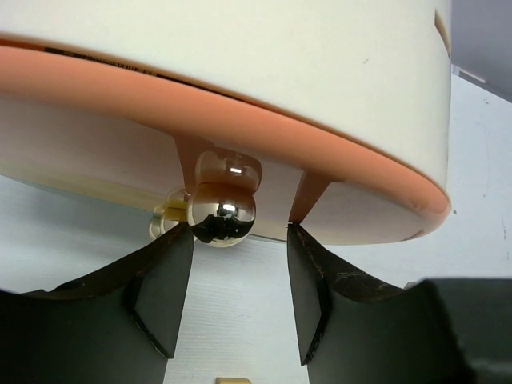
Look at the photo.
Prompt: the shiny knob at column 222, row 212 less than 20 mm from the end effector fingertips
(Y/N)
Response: N

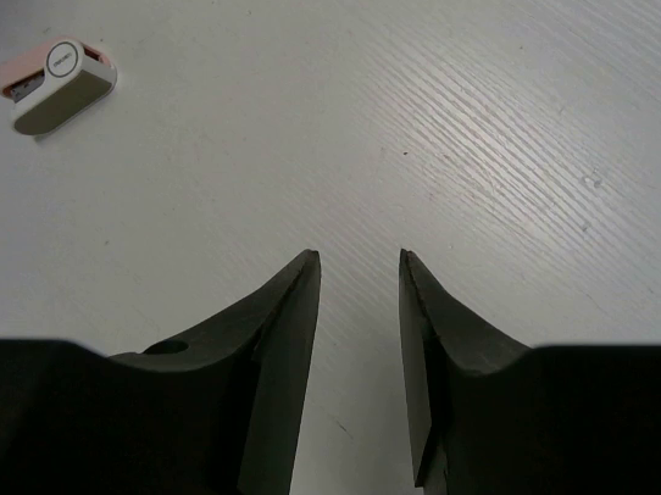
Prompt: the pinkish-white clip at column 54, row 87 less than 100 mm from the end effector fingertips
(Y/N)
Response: N

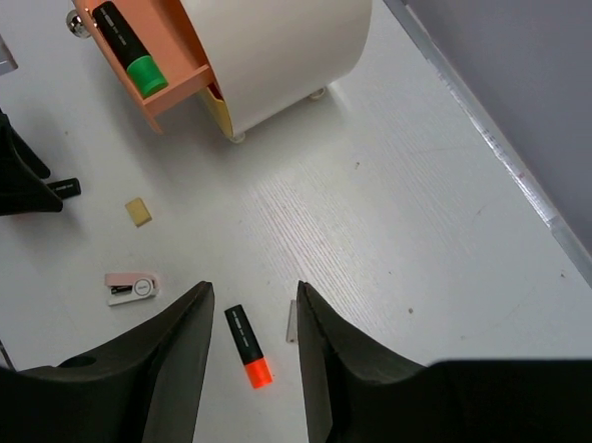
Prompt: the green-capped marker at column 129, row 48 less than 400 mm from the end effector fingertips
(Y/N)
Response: Y

